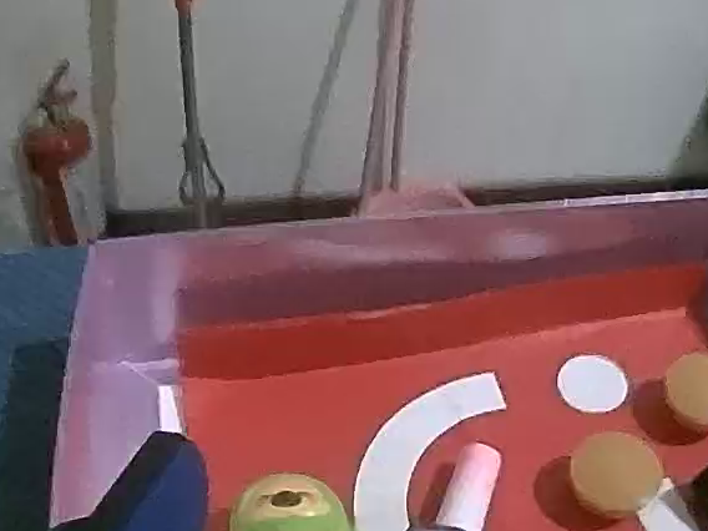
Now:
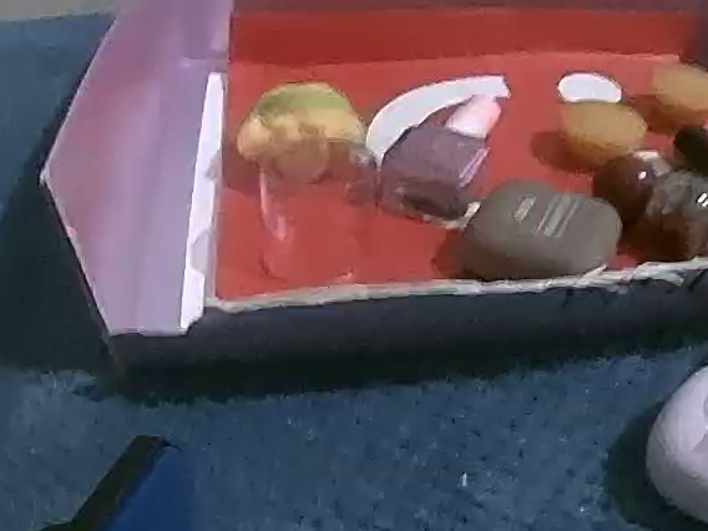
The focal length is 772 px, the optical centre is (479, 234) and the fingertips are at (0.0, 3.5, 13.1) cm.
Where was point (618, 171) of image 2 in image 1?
out of view
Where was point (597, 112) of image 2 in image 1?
[606, 448]
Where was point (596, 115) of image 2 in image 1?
[605, 455]
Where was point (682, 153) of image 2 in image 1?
[699, 497]
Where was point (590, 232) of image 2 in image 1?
out of view
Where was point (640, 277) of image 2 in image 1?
out of view
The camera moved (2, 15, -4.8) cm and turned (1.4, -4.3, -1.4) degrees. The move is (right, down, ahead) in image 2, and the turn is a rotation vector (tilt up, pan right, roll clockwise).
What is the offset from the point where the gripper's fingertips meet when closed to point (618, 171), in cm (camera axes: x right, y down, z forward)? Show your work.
Match in image 1: out of view, so can't triangulate
Depth by eye: about 28.7 cm
Right of the camera = (x - centre x) * depth / focal length = (618 - 479) * 28.7 / 772 = 5.2 cm
Down from the camera = (y - centre y) * depth / focal length = (171 - 234) * 28.7 / 772 = -2.3 cm
From the fingertips = (right, down, depth) - fingertips = (5.2, -2.3, 28.7) - (0.0, 3.5, 13.1) = (5.2, -5.8, 15.6) cm
Between the fingers? no
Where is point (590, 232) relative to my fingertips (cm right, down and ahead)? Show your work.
Match in image 1: out of view, so can't triangulate
Depth by eye: about 25.5 cm
Right of the camera = (x - centre x) * depth / focal length = (590 - 479) * 25.5 / 772 = 3.7 cm
Down from the camera = (y - centre y) * depth / focal length = (232 - 234) * 25.5 / 772 = -0.1 cm
From the fingertips = (right, down, depth) - fingertips = (3.7, -0.1, 25.5) - (0.0, 3.5, 13.1) = (3.7, -3.6, 12.4) cm
Between the fingers? no
